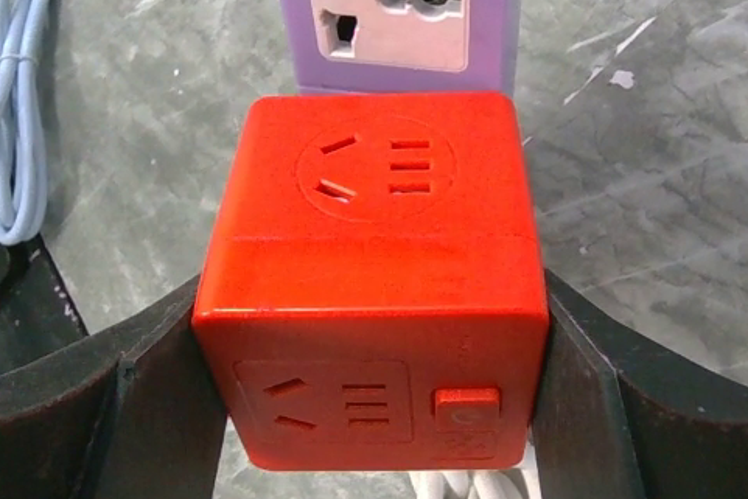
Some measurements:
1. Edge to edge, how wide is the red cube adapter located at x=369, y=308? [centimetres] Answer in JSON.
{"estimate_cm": 5.7}
